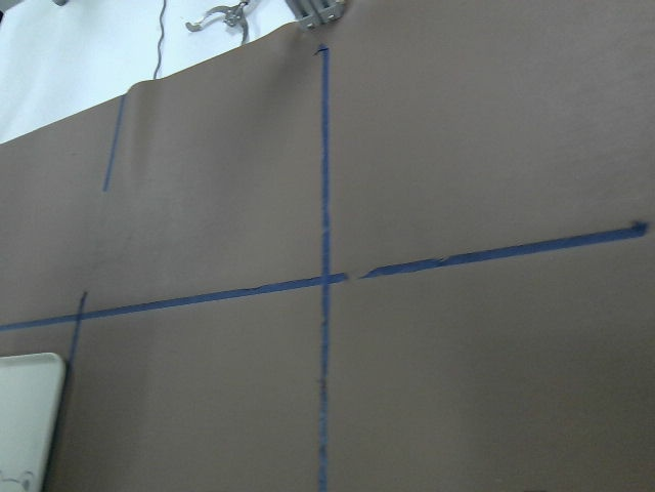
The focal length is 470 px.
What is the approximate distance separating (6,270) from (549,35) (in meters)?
0.892

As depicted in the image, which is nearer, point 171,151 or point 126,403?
point 126,403

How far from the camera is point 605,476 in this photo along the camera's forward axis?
14.20 inches

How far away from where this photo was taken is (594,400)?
0.380 meters

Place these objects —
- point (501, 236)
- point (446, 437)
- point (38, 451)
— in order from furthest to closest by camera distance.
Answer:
1. point (38, 451)
2. point (501, 236)
3. point (446, 437)

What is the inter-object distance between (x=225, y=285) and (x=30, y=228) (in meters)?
0.466

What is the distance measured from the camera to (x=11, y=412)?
680 millimetres

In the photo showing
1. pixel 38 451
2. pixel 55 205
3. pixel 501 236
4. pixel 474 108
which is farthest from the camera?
pixel 55 205

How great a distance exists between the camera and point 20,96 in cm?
110.5

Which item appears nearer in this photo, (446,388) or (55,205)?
(446,388)

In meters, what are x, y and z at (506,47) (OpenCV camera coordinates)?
(0.198, -0.219, 0.527)

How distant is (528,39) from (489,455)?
42.8 cm

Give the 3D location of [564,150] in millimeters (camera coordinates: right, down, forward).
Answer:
(229, -91, 459)

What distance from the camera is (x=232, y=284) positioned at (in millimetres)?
585

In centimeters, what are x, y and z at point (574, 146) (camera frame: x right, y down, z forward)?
(23.7, -9.5, 45.6)

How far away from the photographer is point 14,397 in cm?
69.0

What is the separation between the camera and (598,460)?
0.366 metres

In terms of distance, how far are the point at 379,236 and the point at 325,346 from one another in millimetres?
132

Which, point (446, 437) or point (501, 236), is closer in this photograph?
point (446, 437)

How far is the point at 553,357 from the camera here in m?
0.404

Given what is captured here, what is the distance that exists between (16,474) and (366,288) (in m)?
0.547

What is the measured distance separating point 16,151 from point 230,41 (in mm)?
499

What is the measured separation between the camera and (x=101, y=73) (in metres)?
0.983
